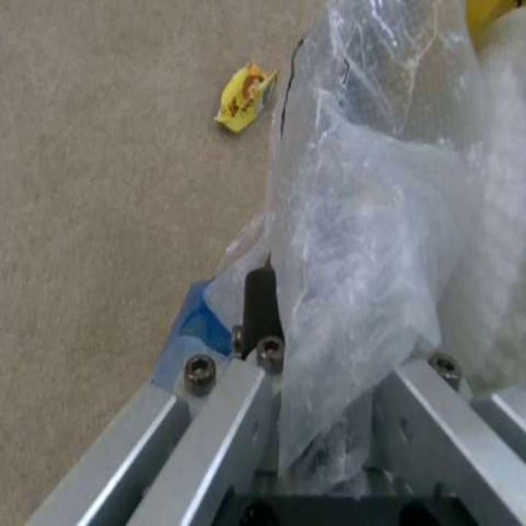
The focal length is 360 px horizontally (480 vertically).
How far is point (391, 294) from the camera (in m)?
0.092
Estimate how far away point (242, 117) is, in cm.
46.6
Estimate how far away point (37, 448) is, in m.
0.318
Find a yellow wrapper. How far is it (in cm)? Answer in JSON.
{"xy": [245, 96], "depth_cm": 47.0}
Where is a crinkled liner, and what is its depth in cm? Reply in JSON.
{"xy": [366, 242], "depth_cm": 9.6}
